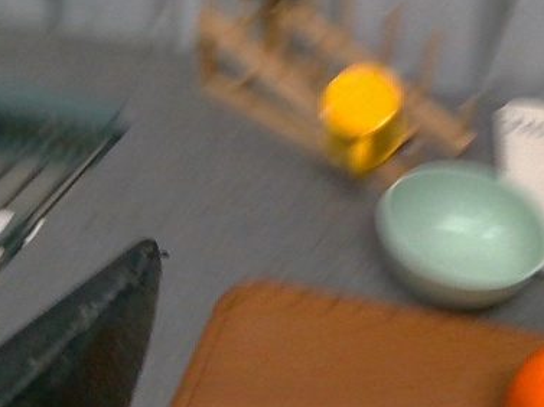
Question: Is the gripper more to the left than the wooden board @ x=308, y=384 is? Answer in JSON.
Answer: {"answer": false}

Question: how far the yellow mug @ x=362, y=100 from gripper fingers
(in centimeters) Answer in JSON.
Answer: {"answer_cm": 41.1}

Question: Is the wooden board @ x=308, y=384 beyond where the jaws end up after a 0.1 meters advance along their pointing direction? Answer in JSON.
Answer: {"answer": true}

